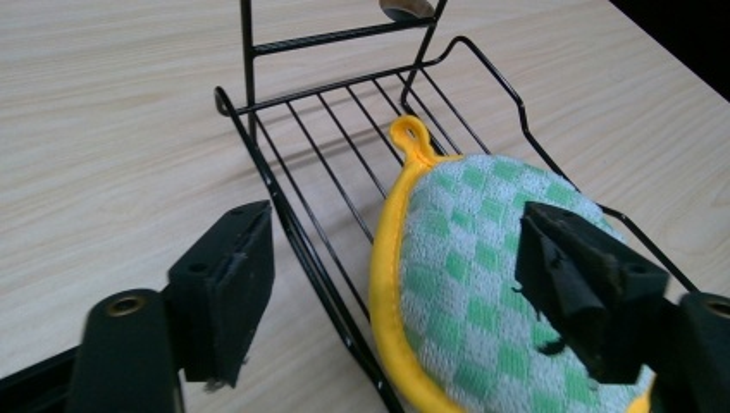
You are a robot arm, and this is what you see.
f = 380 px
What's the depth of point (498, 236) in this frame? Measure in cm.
14.1 cm.

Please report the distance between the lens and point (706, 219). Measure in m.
0.268 m.

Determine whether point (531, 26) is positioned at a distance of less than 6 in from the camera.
Nope.

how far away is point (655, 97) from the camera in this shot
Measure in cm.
33.0 cm.

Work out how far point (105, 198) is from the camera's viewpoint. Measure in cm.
18.1 cm.

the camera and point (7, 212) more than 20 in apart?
Nope.

